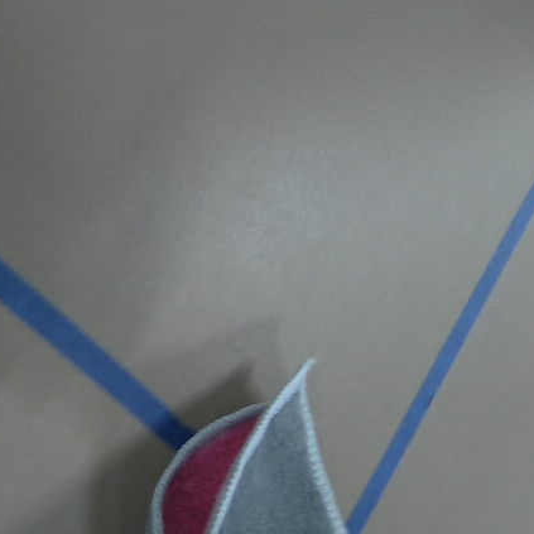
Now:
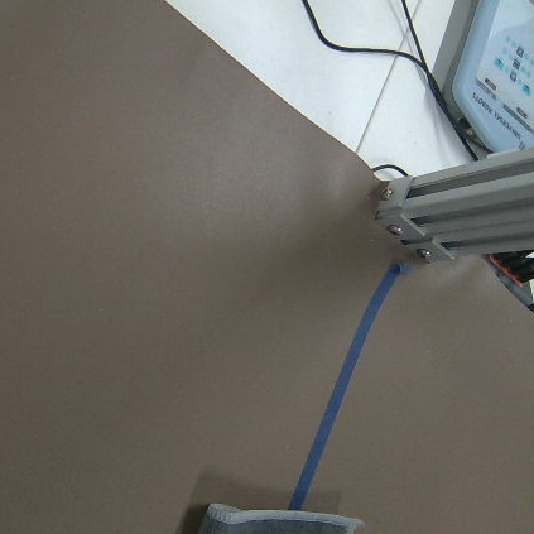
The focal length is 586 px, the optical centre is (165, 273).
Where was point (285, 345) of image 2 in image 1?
[521, 48]
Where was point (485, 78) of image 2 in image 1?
out of view
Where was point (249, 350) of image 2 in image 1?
[483, 32]
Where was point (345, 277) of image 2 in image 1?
out of view
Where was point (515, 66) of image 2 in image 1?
out of view
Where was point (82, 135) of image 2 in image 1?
out of view
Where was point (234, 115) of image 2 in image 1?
out of view
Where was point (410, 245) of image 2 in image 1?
out of view
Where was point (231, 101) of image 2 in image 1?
out of view
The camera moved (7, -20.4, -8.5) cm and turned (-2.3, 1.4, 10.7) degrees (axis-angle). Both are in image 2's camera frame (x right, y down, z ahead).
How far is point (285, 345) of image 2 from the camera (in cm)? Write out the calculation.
In image 1: (521, 48)
Lens distortion: small
Corrected for the turn = (521, 48) rotated by (2.3, -1.4, -10.7) degrees = (458, -38)
Parallax in y = -38 − 345 = -383 px
Pixels from centre = -38 − 273 = -311 px
Depth = (focal length × move down − pixels from centre × move ahead) / parallax = (586 × (-20.4) − (-311) × (-8.5)) / (-383) = (-11954.4 − 2643.5) / (-383) = -14597.9 / (-383) = 38.1 cm
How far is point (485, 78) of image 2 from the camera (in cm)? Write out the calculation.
In image 1: out of view, so can't triangulate
Depth ≈ 60.3 cm
